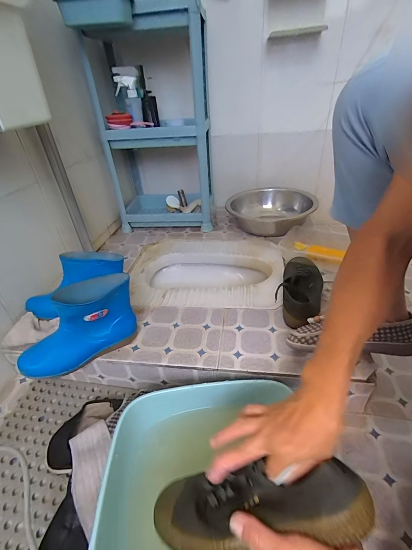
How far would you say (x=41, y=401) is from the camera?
0.61 meters

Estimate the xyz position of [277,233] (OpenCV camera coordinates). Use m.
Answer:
(0.253, -0.148, 0.943)

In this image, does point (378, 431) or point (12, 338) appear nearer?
point (378, 431)

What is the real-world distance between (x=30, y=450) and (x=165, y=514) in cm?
36.0

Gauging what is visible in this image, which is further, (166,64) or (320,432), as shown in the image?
(166,64)

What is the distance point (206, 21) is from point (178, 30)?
102 mm

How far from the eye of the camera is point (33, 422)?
575 mm

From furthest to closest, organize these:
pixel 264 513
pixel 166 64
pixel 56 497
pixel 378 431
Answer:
pixel 166 64
pixel 378 431
pixel 56 497
pixel 264 513

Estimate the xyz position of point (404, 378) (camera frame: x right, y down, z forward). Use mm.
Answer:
(453, 237, 610)

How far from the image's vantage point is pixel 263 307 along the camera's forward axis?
67.1 cm

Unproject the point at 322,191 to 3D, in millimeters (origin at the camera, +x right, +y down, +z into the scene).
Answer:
(488, -350, 1120)

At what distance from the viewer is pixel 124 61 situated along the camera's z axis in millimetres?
947

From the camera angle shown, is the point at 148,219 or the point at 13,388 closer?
the point at 13,388

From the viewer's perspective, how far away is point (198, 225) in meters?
1.06

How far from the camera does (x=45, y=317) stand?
662mm

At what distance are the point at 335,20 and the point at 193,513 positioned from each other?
1.26 meters

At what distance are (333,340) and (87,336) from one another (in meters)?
0.46

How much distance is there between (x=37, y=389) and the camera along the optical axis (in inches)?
24.93

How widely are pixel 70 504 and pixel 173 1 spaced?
3.834 feet

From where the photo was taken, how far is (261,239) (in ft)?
3.22

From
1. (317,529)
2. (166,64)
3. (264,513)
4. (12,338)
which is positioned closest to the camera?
(317,529)

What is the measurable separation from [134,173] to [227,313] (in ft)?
2.81

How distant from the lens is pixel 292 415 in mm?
307
